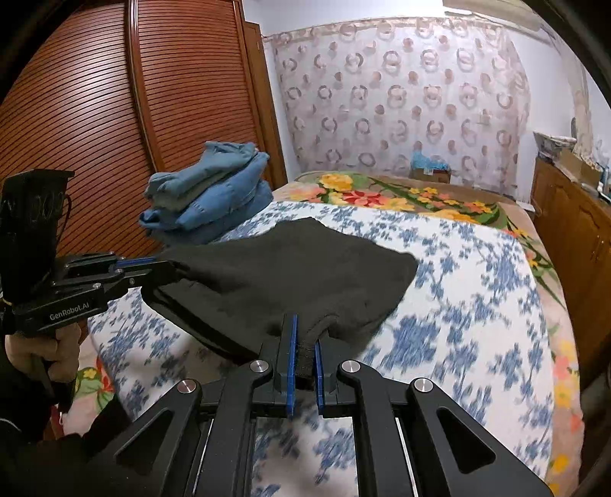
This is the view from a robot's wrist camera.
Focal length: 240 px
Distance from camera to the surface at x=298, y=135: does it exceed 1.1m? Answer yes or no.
Yes
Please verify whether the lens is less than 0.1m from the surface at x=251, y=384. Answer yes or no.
Yes
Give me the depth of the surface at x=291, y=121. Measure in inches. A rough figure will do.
About 80in
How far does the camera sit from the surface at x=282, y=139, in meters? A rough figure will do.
About 2.16m
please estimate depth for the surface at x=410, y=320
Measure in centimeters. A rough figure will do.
About 22cm
